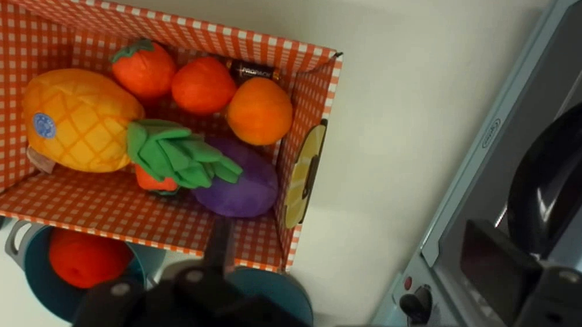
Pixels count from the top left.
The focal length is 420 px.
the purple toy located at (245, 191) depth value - 356 mm
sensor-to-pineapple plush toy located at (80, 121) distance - 324 mm
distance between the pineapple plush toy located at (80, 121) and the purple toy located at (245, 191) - 139 mm
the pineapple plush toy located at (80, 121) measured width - 88 mm
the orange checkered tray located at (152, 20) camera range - 297 mm
